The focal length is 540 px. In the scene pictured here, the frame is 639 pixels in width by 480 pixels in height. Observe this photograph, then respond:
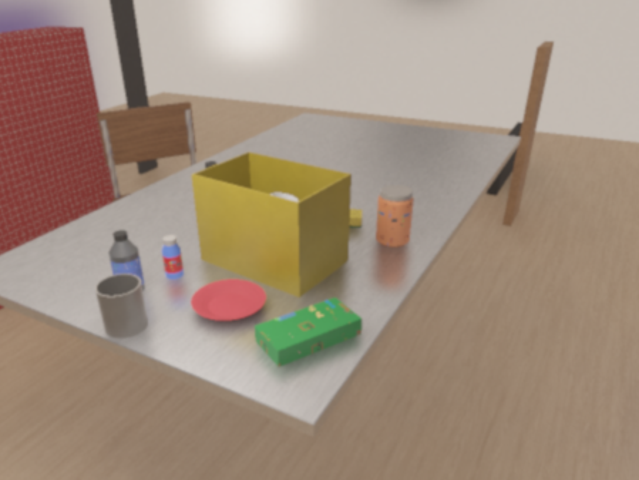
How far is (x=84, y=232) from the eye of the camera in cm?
144.6

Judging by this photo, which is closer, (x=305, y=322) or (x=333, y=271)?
(x=305, y=322)

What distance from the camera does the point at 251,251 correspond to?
3.914ft

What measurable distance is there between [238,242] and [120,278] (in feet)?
0.90

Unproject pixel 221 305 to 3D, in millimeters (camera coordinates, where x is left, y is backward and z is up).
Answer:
(208, -1122, -138)

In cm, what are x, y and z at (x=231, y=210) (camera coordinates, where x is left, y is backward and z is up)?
(19.4, -118.0, 6.6)

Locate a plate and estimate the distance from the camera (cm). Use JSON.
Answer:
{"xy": [228, 299], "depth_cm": 114.2}

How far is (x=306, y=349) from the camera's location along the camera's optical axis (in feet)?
3.20

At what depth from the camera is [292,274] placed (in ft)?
3.76

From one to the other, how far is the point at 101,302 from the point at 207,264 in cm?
33.6

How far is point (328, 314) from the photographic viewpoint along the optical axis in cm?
103.8

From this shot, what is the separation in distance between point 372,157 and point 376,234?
687mm

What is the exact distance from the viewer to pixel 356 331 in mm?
1032

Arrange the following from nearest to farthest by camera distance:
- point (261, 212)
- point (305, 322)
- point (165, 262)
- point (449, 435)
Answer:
point (305, 322) < point (261, 212) < point (165, 262) < point (449, 435)

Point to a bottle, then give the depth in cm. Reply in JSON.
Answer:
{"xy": [172, 258], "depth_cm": 120.3}

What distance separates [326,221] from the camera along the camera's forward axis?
117.3 centimetres

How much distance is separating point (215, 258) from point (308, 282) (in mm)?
250

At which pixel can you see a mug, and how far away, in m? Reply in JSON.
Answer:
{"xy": [121, 309], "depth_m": 0.994}

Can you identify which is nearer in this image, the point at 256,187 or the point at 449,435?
the point at 256,187

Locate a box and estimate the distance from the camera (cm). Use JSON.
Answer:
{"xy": [308, 331], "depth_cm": 98.7}

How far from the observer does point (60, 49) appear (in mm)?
2497
